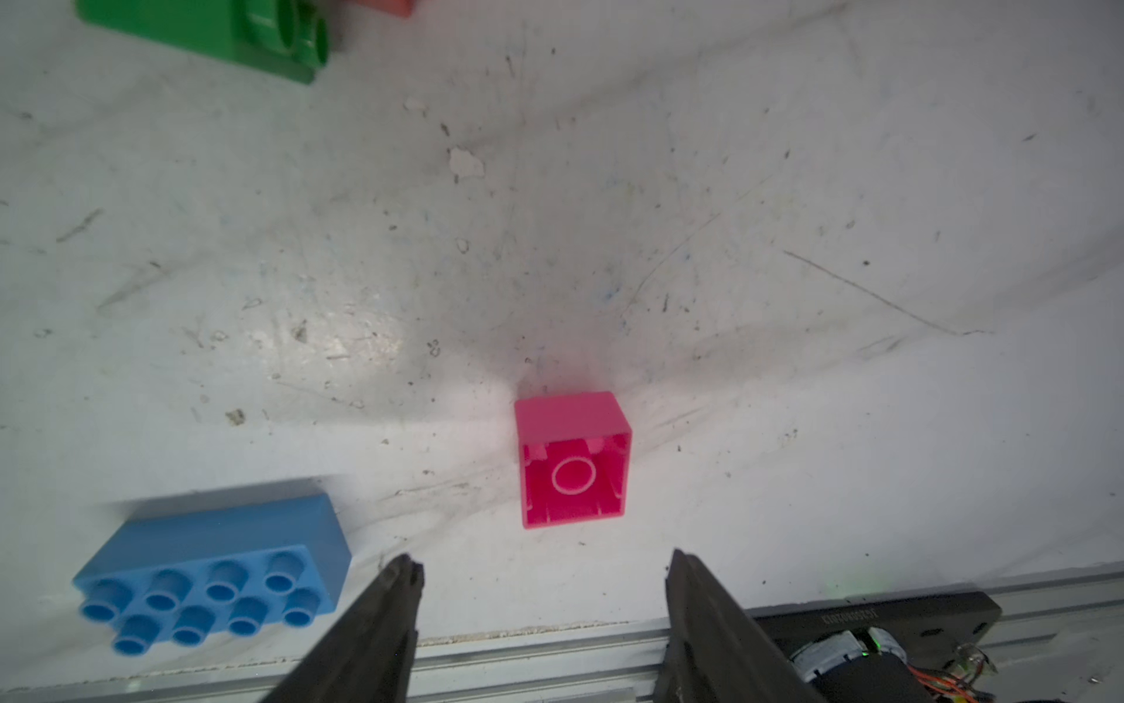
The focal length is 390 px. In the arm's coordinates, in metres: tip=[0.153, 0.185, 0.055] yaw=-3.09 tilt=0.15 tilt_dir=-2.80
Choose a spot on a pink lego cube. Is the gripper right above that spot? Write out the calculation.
Pink lego cube: at (571, 462)
Going straight down, the gripper lands at: (539, 509)
Gap right in the image: about 0.010 m
Gap up in the image: about 0.010 m
Image right, in the arm's axes = (cos(yaw), sin(yaw)) = (cos(-3.09), sin(-3.09)) = (-0.999, -0.052)
Image up, in the arm's axes = (-sin(yaw), cos(yaw)) = (0.052, -0.999)
Move = gap right * image right + gap up * image up = 0.010 * (-0.999, -0.052) + 0.010 * (0.052, -0.999) = (-0.009, -0.011) m
Target = tip + move = (0.153, 0.185) + (-0.009, -0.011) = (0.144, 0.174) m
Length of the move = sqrt((-0.009)^2 + (-0.011)^2) = 0.014 m
Lined up (within 0.02 m)? 0.014 < 0.02, so yes
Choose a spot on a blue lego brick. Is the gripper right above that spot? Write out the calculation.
Blue lego brick: at (213, 559)
Going straight down, the gripper lands at: (539, 509)
Gap right in the image: about -0.095 m
Gap up in the image: about -0.014 m
Image right, in the arm's axes = (cos(yaw), sin(yaw)) = (cos(-3.09), sin(-3.09)) = (-0.999, -0.052)
Image up, in the arm's axes = (-sin(yaw), cos(yaw)) = (0.052, -0.999)
Move = gap right * image right + gap up * image up = -0.095 * (-0.999, -0.052) + (-0.014) * (0.052, -0.999) = (0.094, 0.019) m
Target = tip + move = (0.153, 0.185) + (0.094, 0.019) = (0.247, 0.204) m
Length of the move = sqrt(0.094^2 + 0.019^2) = 0.096 m
Lined up (within 0.02 m)? 0.096 >= 0.02, so no
